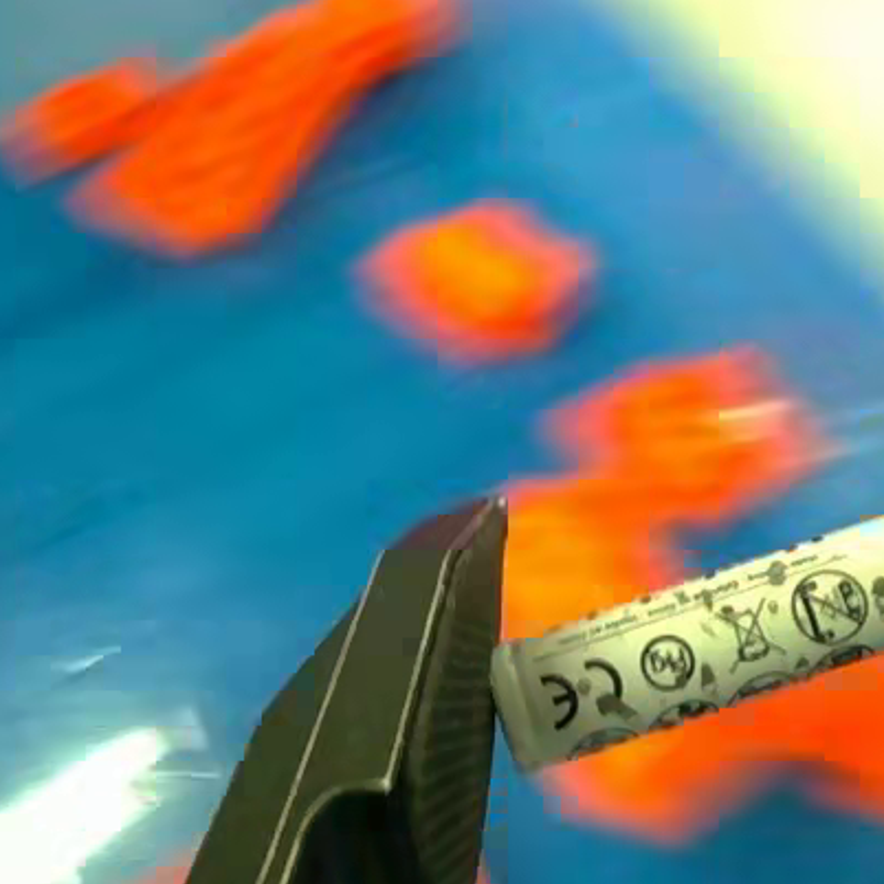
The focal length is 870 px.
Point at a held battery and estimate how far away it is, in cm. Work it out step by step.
Location: (717, 636)
Opposite edges: (695, 579), (736, 700)
Apparent size = sqrt((736 - 695)^2 + (700 - 579)^2) = 128 px
Real size ≈ 1.3 cm
Depth = focal length * real size / apparent size = 870 * 1.3 / 128 = 8.8 cm
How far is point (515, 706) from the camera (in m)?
0.087
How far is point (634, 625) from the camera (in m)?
0.088
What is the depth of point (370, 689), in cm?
6.6
